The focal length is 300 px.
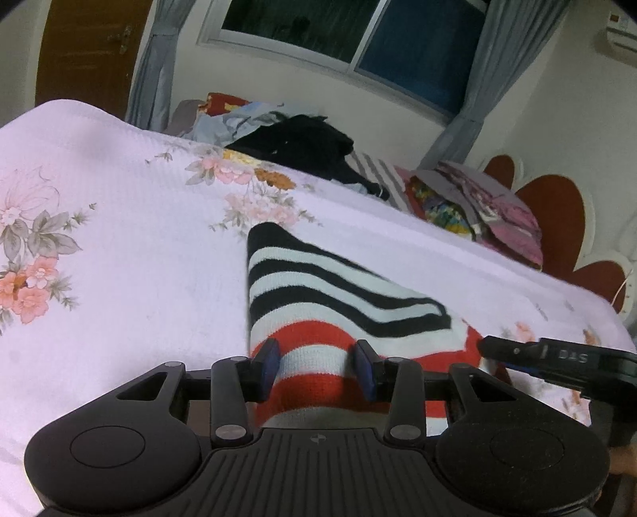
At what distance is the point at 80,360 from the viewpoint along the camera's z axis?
121 millimetres

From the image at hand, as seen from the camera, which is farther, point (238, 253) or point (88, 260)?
point (238, 253)

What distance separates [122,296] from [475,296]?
1.280 ft

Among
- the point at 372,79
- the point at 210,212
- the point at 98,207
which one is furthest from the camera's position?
the point at 372,79

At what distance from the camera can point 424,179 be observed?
1.331 meters

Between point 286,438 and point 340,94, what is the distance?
1.741 metres

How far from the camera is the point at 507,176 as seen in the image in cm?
158.0

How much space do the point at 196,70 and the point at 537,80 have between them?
88.01 inches

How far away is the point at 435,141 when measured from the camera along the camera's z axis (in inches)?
66.33

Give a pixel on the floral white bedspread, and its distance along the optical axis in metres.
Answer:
[119,258], 0.178 metres

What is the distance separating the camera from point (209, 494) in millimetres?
41

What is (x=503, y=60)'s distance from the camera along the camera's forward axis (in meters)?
1.214

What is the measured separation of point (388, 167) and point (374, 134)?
22.6 cm

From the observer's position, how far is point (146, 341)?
0.152 metres

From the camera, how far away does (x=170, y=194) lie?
0.811 feet

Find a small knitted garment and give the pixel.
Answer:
(318, 302)

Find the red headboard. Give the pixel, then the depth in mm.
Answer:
(557, 223), 1212 mm

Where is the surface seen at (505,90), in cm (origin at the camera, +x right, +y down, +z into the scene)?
(121.4, -122.3, 137.2)

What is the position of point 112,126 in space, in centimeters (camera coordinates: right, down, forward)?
(-26.2, -18.9, 27.1)

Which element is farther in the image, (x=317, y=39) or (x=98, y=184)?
(x=317, y=39)
